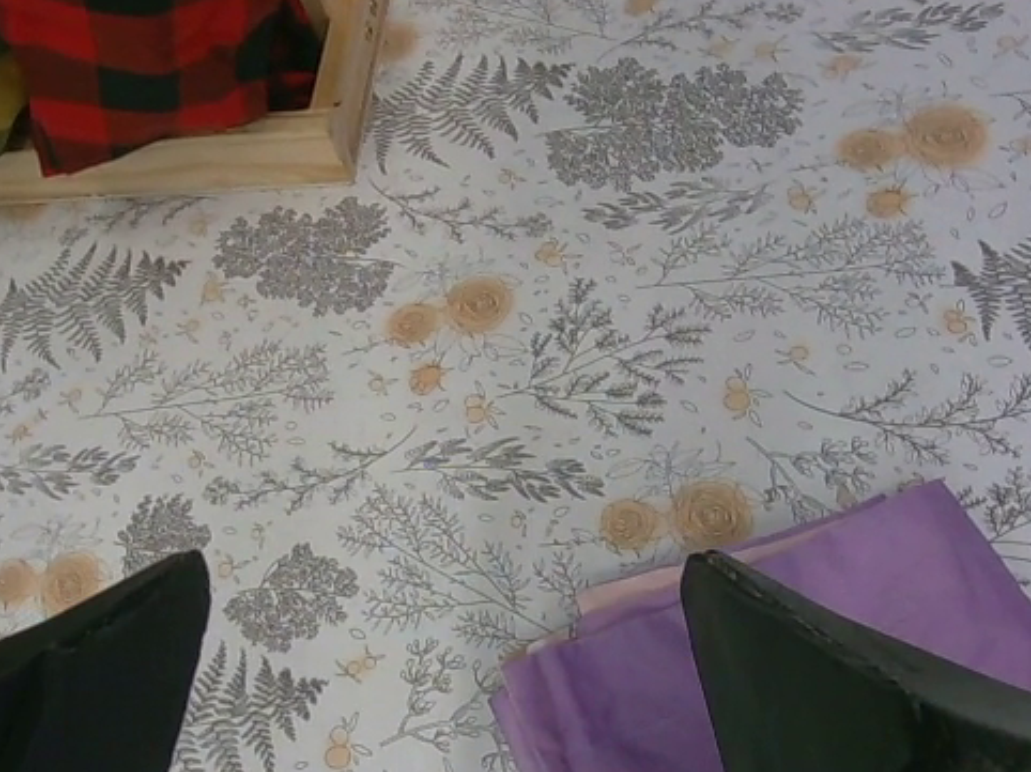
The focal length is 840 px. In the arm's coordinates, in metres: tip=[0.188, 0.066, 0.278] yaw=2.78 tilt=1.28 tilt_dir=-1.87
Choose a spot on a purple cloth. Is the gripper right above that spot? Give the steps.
Purple cloth: at (608, 708)
Spot straight below the gripper: (572, 714)
Gap right in the picture ≈ 0.016 m
Gap up in the picture ≈ 0.003 m
Picture right, in the arm's axes = (cos(yaw), sin(yaw)) = (cos(2.78), sin(2.78)) = (-0.935, 0.354)
Picture up, in the arm's axes = (-sin(yaw), cos(yaw)) = (-0.354, -0.935)
Move = gap right · picture right + gap up · picture up = 0.016 · (-0.935, 0.354) + 0.003 · (-0.354, -0.935) = (-0.016, 0.003) m
New position = tip + move = (0.188, 0.066) + (-0.016, 0.003) = (0.172, 0.069) m
Distance to move = √((-0.016)² + 0.003²) = 0.016 m
Lined up (within 0.02 m)? 0.016 < 0.02, so yes
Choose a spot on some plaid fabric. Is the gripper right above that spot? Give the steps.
Plaid fabric: at (144, 39)
Spot straight below the gripper: (572, 714)
Gap right in the picture ≈ -0.163 m
Gap up in the picture ≈ 0.283 m
Picture right, in the arm's axes = (cos(yaw), sin(yaw)) = (cos(2.78), sin(2.78)) = (-0.935, 0.354)
Picture up, in the arm's axes = (-sin(yaw), cos(yaw)) = (-0.354, -0.935)
Move = gap right · picture right + gap up · picture up = -0.163 · (-0.935, 0.354) + 0.283 · (-0.354, -0.935) = (0.052, -0.322) m
New position = tip + move = (0.188, 0.066) + (0.052, -0.322) = (0.240, -0.256) m
Distance to move = √(0.052² + (-0.322)²) = 0.326 m
Lined up (within 0.02 m)? 0.326 ≥ 0.02, so no
